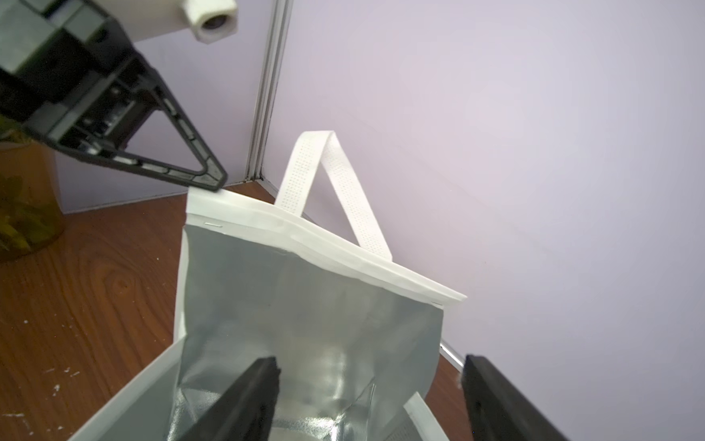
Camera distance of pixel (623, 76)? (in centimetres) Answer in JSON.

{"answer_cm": 33.2}

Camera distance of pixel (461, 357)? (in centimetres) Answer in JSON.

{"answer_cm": 54.2}

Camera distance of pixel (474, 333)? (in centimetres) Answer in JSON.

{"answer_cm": 51.6}

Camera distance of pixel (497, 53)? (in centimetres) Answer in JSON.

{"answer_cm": 40.7}

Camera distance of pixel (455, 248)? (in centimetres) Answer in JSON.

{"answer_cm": 50.7}

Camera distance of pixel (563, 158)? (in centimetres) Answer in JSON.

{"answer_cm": 38.5}

